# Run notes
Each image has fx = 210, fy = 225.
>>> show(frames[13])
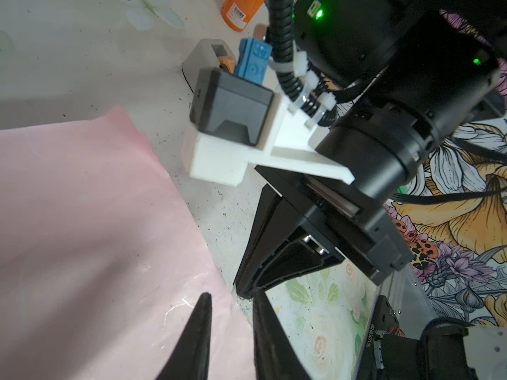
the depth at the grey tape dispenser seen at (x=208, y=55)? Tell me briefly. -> Close to 255 mm.
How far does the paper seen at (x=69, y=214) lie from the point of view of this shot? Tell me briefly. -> About 106 mm.
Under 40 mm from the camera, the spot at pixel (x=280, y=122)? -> No.
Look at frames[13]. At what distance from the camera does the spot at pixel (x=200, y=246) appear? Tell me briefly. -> Roughly 152 mm.
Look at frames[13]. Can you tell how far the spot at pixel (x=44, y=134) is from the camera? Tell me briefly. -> Approximately 109 mm.
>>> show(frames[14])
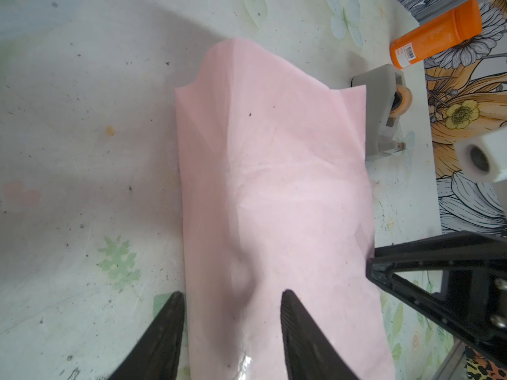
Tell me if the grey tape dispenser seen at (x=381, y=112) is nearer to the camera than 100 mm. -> No.
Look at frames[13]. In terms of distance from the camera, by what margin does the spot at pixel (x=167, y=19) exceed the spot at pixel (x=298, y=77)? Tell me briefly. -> It's 186 mm farther away.
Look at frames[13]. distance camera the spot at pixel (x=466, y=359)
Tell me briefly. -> It's roughly 299 mm from the lens.
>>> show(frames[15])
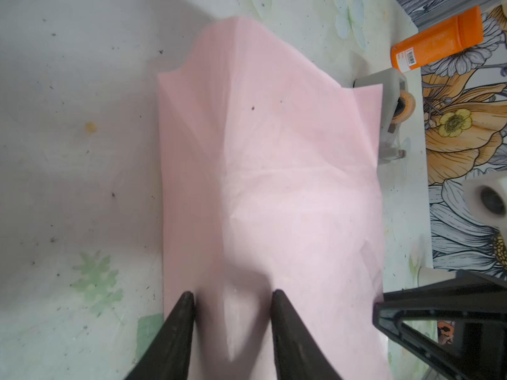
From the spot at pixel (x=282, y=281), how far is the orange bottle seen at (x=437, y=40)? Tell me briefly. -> Around 476 mm, point to point.
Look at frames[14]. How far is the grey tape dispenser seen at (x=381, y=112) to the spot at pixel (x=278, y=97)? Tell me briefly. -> Roughly 251 mm.
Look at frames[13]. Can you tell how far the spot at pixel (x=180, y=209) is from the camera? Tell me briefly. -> Depth: 149 mm.
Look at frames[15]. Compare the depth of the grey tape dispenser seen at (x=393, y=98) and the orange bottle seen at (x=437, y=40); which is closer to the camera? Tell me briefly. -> Closer: the grey tape dispenser
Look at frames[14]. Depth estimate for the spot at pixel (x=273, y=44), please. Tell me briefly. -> The spot at pixel (x=273, y=44) sits about 237 mm away.
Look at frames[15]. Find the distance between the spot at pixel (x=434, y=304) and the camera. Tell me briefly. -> Depth: 151 mm.
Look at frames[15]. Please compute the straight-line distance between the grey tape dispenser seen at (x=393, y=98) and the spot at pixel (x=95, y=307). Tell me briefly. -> Just about 363 mm.
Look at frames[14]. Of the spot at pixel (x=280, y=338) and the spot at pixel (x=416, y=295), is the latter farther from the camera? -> Yes.
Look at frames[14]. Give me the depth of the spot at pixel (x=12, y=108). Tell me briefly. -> It's roughly 107 mm from the lens.
